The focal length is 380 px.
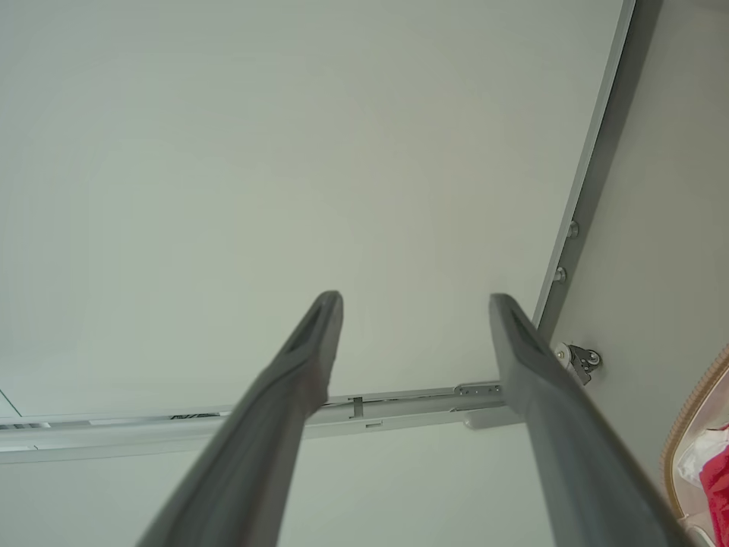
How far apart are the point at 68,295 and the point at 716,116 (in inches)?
41.18

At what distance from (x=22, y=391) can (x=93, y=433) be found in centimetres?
18.6

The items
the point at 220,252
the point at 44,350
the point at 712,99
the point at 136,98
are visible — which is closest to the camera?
the point at 712,99

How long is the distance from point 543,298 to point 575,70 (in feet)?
1.46

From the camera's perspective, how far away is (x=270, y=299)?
0.74 metres

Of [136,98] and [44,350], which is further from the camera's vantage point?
[44,350]

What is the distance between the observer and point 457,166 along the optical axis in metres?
0.61

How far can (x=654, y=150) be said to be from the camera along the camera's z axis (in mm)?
532

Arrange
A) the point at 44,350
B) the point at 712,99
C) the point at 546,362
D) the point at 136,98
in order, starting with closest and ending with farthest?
1. the point at 546,362
2. the point at 712,99
3. the point at 136,98
4. the point at 44,350

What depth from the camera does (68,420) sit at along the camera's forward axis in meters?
0.88

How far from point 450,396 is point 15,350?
91.1 centimetres

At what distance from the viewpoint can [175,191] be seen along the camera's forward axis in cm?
61.4

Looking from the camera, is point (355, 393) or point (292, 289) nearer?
point (292, 289)

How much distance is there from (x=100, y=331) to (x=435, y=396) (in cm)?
72.6

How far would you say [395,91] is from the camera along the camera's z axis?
1.802 feet

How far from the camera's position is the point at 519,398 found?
0.271ft

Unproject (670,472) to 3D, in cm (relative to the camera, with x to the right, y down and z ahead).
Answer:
(33.3, 21.9, 36.6)

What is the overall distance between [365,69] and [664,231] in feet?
1.68

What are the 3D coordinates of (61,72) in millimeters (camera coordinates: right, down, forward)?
(-403, -268, 515)

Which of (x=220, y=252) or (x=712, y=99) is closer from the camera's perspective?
(x=712, y=99)

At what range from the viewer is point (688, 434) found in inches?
13.81

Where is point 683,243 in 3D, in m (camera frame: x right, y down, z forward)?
(0.463, -0.044, 0.491)

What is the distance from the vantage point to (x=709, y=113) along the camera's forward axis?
435mm
